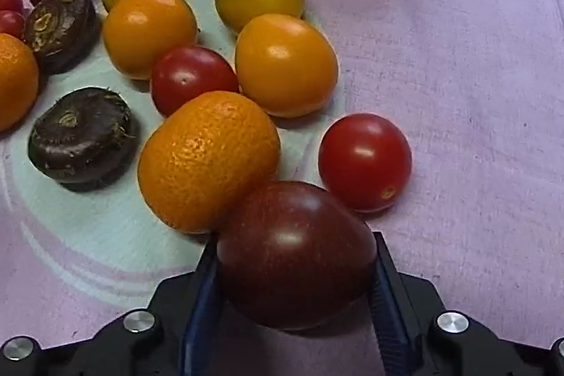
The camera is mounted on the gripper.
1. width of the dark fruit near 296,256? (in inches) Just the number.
1.4
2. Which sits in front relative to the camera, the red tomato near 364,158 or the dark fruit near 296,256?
dark fruit
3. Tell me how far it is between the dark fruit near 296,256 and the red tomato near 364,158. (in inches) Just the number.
1.6
